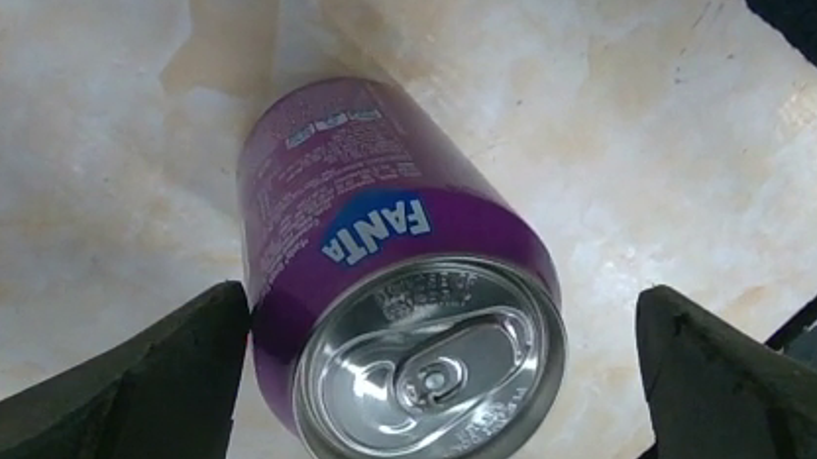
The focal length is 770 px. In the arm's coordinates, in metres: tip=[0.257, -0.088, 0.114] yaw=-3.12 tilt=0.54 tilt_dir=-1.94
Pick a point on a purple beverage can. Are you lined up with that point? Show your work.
Purple beverage can: at (411, 334)
Where the gripper would land: (445, 307)
Gap right in the image ≈ -0.008 m
Gap up in the image ≈ 0.002 m
Image right, in the arm's axes = (cos(yaw), sin(yaw)) = (cos(-3.12), sin(-3.12)) = (-1.000, -0.022)
Image up, in the arm's axes = (-sin(yaw), cos(yaw)) = (0.022, -1.000)
Move = gap right * image right + gap up * image up = -0.008 * (-1.000, -0.022) + 0.002 * (0.022, -1.000) = (0.008, -0.002) m
Target = tip + move = (0.257, -0.088) + (0.008, -0.002) = (0.265, -0.090) m
Length of the move = sqrt(0.008^2 + (-0.002)^2) = 0.008 m
Lined up (within 0.02 m)? 0.008 < 0.02, so yes
